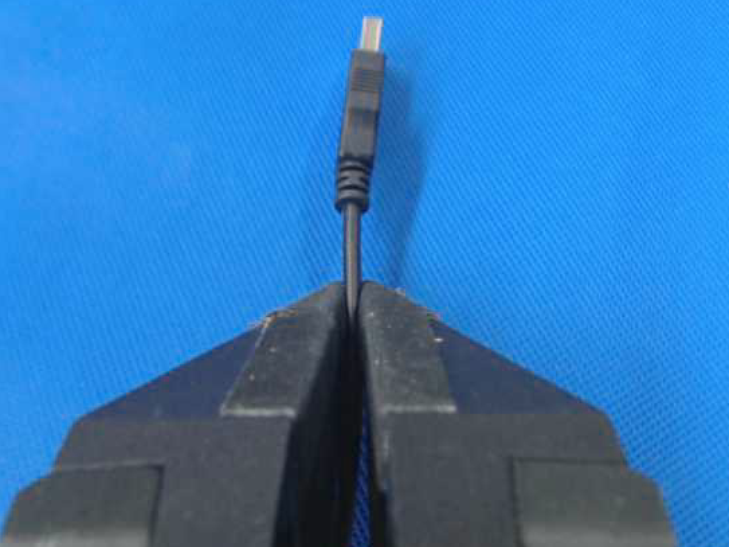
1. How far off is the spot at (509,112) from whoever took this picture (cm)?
approximately 18.7cm
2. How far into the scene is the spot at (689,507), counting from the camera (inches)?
approximately 6.2in
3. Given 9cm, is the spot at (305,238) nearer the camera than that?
no
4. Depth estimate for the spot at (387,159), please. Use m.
approximately 0.183m
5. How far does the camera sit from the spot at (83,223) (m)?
approximately 0.181m
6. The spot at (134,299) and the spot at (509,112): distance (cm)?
approximately 8.7cm
